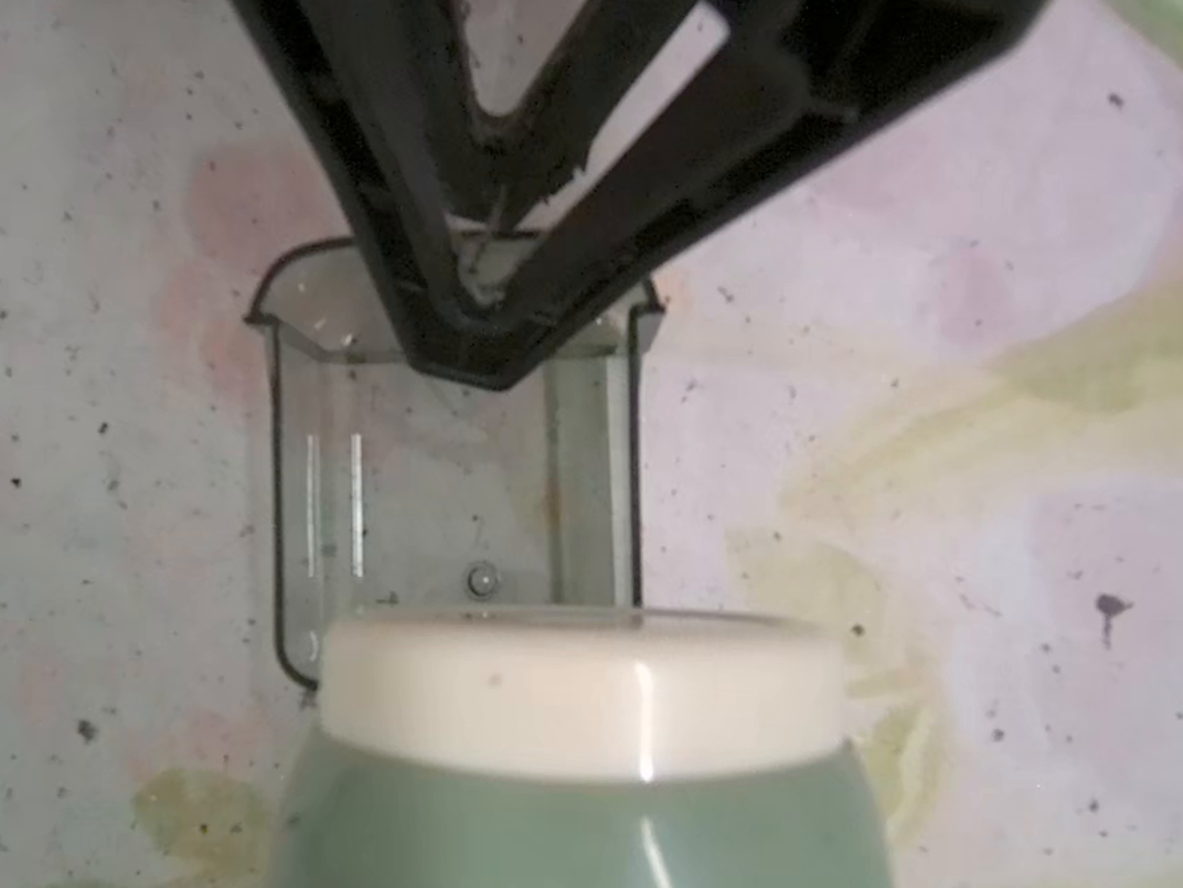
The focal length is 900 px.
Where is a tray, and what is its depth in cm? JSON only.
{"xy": [319, 485], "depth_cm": 15.1}
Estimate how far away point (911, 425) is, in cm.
14.8
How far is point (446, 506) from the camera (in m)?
0.15
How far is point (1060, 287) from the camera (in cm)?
14.9
